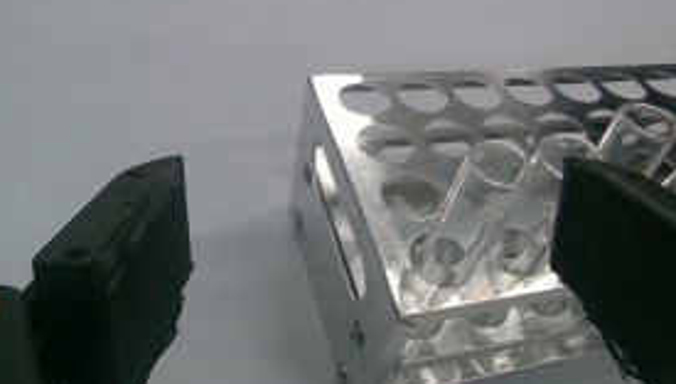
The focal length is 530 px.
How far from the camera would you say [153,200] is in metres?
0.081

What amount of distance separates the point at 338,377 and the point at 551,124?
12.0cm

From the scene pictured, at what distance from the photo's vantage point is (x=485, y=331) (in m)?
0.168

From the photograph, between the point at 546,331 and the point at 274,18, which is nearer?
the point at 546,331

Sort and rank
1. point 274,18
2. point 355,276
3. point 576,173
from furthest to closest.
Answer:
point 274,18 → point 355,276 → point 576,173

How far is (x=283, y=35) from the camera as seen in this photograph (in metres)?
0.347

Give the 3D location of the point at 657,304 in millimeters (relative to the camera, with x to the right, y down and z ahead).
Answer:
(46, 16, 79)

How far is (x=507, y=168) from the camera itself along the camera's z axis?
0.176m

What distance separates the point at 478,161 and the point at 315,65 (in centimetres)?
17.7

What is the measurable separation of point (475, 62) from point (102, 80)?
235 mm

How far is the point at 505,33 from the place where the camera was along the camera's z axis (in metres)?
0.392

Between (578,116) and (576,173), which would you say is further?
(578,116)

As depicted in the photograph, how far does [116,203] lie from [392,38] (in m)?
0.314

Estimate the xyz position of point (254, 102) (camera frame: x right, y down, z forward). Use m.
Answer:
(-0.047, -0.050, 0.294)

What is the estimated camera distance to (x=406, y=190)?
0.167 metres

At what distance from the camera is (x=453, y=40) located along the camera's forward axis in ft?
1.226

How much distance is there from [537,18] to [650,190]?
371 mm

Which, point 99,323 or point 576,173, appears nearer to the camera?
point 99,323

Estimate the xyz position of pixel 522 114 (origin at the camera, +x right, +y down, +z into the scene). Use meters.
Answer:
(0.067, -0.028, 0.197)

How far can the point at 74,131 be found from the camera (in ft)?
0.847

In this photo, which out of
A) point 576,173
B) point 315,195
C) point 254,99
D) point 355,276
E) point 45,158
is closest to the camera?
point 576,173

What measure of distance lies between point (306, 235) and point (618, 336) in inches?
5.70

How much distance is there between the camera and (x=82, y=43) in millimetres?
308
